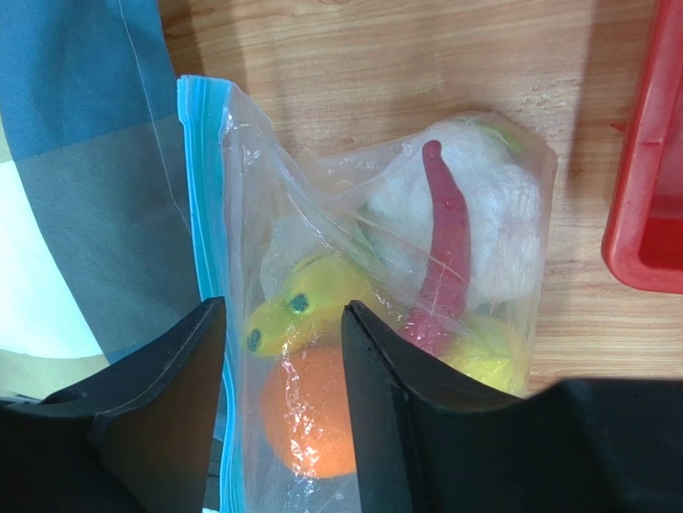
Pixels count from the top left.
the red pepper near [435, 315] left-right relation to gripper = right
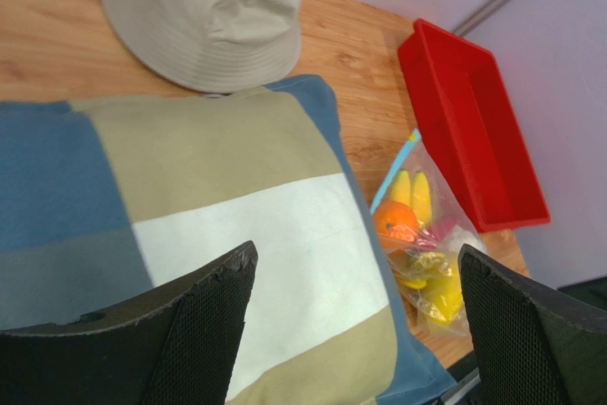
the bag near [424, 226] left-right relation to gripper = right
